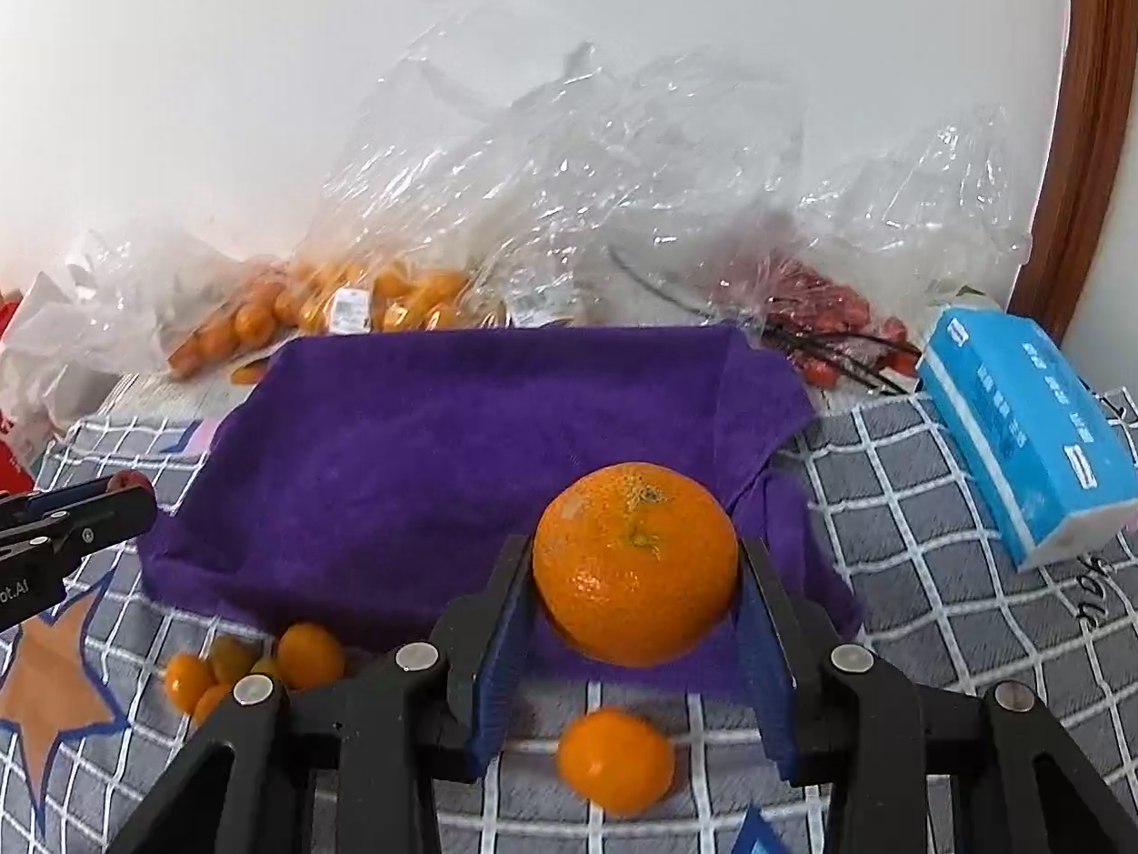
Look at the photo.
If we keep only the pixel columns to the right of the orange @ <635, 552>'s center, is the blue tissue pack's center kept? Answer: Yes
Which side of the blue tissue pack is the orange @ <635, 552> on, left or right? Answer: Left
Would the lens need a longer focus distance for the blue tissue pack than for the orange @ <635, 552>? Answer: Yes
